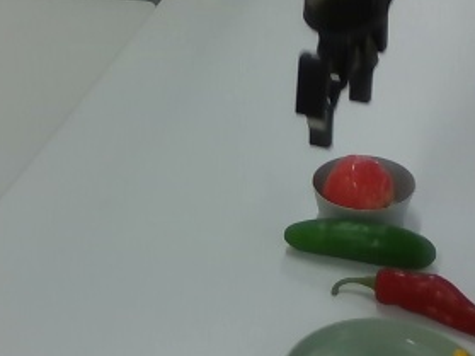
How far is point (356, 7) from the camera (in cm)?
89.1
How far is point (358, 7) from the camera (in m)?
0.892
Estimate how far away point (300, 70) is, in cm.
91.1
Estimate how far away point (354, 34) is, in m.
0.940
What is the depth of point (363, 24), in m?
0.902
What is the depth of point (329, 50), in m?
0.915
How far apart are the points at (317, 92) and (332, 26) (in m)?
0.059
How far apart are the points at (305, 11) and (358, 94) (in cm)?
13.8
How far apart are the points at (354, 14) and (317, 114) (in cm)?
9.2
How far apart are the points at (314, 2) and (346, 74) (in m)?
0.072
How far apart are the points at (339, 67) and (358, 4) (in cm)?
6.4
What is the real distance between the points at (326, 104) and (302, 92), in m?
0.024
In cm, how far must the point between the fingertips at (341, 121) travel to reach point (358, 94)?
4.4
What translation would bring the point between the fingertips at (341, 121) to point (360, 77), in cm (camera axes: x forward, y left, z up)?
1.2, -2.1, 4.5
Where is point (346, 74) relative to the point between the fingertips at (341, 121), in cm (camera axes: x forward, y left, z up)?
-7.2, 0.9, 3.5
